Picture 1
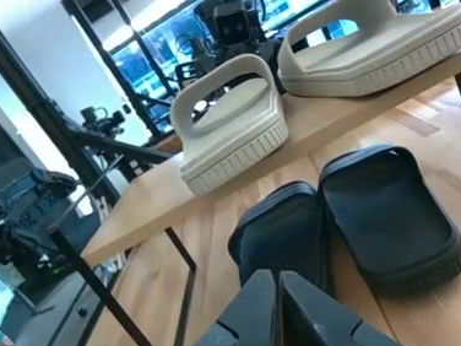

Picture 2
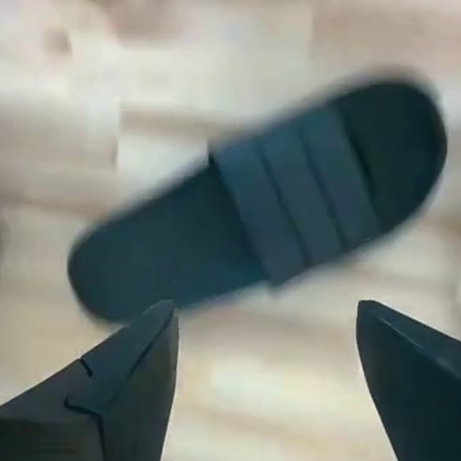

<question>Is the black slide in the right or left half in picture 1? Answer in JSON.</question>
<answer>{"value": "right"}</answer>
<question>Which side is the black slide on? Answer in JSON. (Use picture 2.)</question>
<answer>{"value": "right"}</answer>
